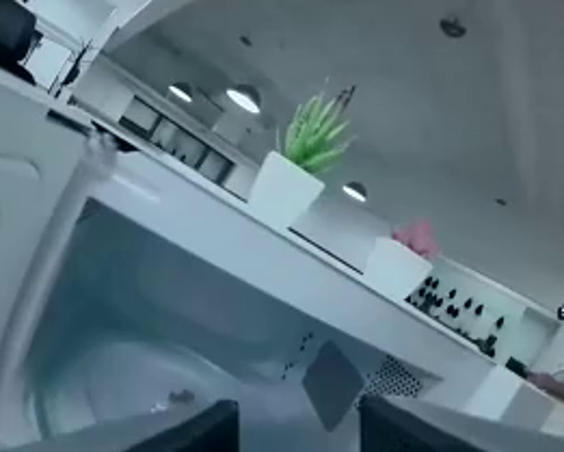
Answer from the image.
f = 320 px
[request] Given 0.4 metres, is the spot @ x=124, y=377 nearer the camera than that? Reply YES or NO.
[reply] YES
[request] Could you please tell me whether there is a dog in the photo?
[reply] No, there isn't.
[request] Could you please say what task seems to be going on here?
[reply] The gripper seems to be reaching over a basin, but the exact task isn't clear.
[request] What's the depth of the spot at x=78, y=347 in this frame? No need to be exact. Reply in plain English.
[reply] It's roughly 0.28 metres from the lens.
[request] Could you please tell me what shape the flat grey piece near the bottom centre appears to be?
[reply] It looks like a diamond with rounded corners.
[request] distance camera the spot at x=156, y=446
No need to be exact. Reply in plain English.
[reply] About 0.06 metres from the camera.
